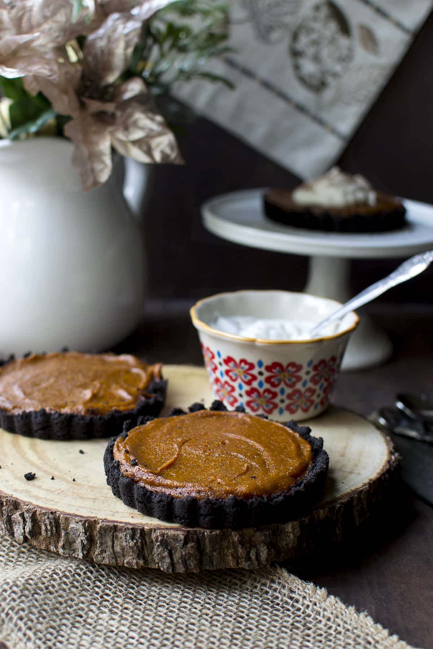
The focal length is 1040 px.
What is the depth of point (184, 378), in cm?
68.9
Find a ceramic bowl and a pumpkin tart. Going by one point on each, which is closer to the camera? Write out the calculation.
Ceramic bowl: at (272, 361), depth ~ 61.6 cm
Pumpkin tart: at (217, 467), depth ~ 54.1 cm
Depths: 54.1 < 61.6
Answer: pumpkin tart
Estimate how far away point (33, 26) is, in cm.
63.9
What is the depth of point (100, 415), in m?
0.600
